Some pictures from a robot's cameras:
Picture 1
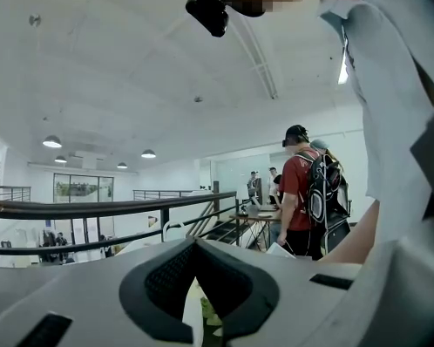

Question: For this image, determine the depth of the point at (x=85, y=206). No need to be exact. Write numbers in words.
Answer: forty-six centimetres

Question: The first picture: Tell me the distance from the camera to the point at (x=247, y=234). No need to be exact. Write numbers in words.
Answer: two hundred sixty-one centimetres

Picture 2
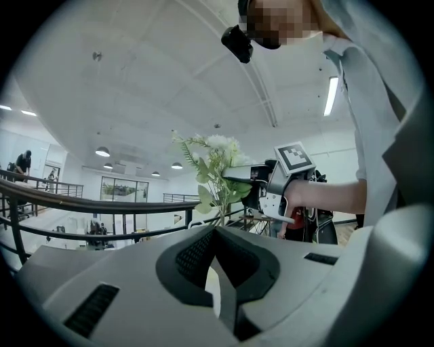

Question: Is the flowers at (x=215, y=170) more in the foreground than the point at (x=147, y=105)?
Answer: yes

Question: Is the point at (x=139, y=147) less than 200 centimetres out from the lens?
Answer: no

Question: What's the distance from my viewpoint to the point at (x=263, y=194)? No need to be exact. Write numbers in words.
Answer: twenty centimetres

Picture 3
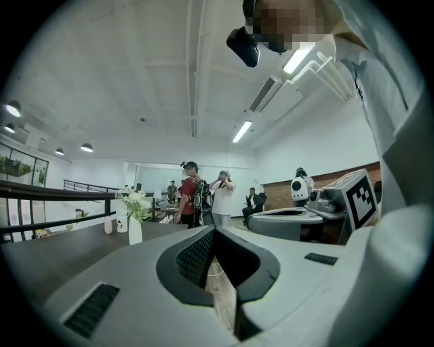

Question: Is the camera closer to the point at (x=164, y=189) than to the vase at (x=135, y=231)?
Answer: no

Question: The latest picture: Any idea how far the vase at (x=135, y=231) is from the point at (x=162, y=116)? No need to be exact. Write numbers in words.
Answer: three hundred seventy-two centimetres

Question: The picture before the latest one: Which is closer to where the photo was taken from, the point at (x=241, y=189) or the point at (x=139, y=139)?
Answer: the point at (x=241, y=189)

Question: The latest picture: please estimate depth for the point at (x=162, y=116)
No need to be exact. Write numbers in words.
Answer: two hundred ninety-nine centimetres

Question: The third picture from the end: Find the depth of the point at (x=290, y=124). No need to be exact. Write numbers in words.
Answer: three hundred eight centimetres

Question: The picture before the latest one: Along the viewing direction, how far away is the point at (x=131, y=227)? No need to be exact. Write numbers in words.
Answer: five hundred twenty-five centimetres

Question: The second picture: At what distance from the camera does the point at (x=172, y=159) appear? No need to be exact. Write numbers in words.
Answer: five hundred seventy-five centimetres

